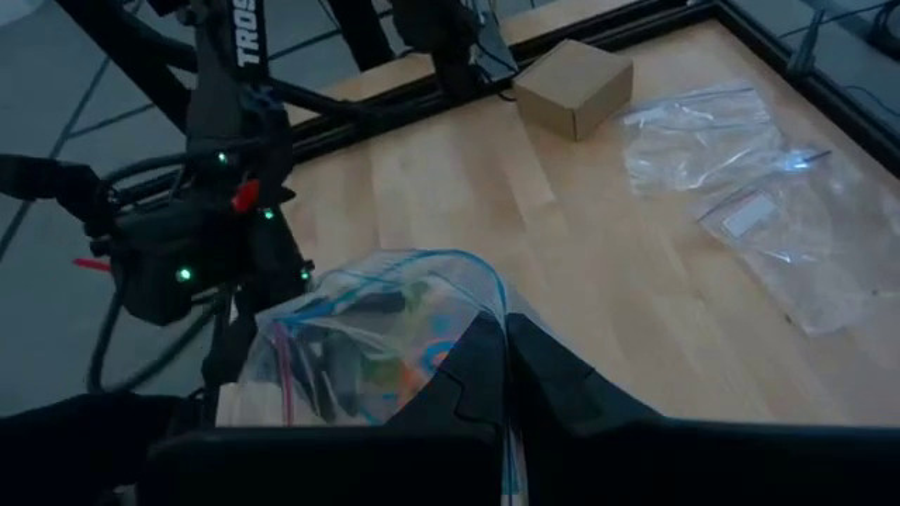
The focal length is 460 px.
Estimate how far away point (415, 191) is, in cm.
59.1
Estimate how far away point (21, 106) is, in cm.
292.5
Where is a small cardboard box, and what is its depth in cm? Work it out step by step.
Pixel: (573, 89)
Edges: (534, 121), (612, 55)
Size in pixels = √((612 - 534)² + (121 - 55)²) = 102 px
Actual size ≈ 12.0 cm
Depth = focal length × actual size / size in pixels = 460 × 12.0 / 102 = 54.1 cm
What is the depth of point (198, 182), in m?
0.335
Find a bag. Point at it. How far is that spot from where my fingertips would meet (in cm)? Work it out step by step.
Where the fingertips would meet: at (498, 332), depth ≈ 10.9 cm
Bag: at (705, 141), depth ≈ 50.5 cm
Ahead = object depth - fingertip depth = 50.5 - 10.9 = 39.6 cm
Right of the fingertips ≈ 26.9 cm
Down from the fingertips ≈ -14.5 cm
Straight-line distance = √(ahead² + right² + down²) = √(39.6² + 26.9² + (-14.5)²) = 50.0 cm
